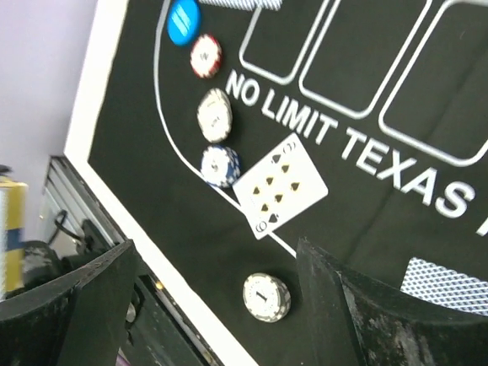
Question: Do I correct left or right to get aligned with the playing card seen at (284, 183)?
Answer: Right

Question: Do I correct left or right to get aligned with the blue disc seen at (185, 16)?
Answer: Left

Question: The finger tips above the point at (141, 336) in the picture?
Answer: Yes

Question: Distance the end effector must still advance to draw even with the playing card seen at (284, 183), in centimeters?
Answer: 12.8 centimeters

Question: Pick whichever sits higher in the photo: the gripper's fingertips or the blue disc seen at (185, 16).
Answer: The blue disc seen at (185, 16)

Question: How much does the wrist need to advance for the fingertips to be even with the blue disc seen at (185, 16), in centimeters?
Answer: 32.8 centimeters

